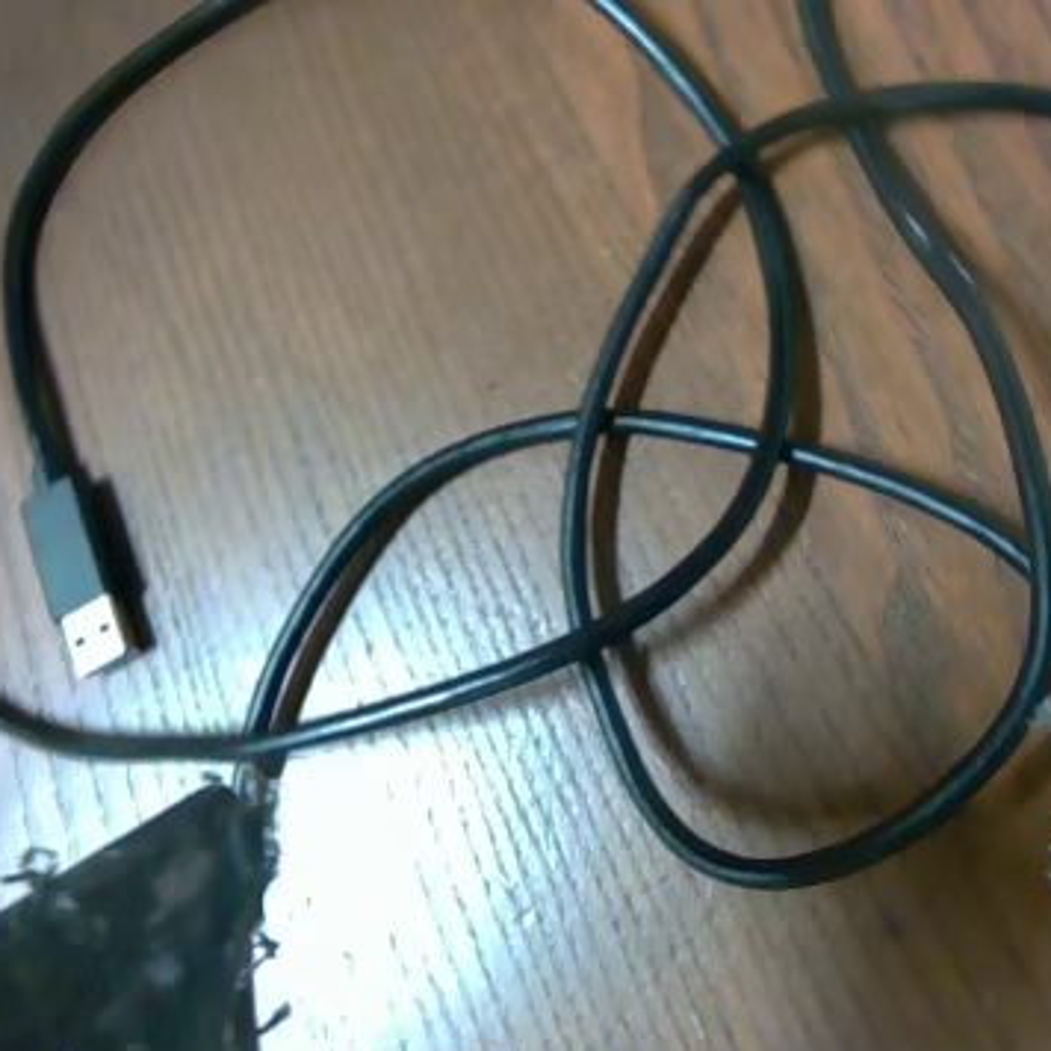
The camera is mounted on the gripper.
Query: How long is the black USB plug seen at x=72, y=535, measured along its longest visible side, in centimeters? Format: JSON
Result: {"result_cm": 4.1}
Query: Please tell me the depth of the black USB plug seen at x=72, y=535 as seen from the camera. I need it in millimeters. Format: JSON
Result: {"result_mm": 194}
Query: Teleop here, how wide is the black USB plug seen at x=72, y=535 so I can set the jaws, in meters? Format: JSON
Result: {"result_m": 0.016}
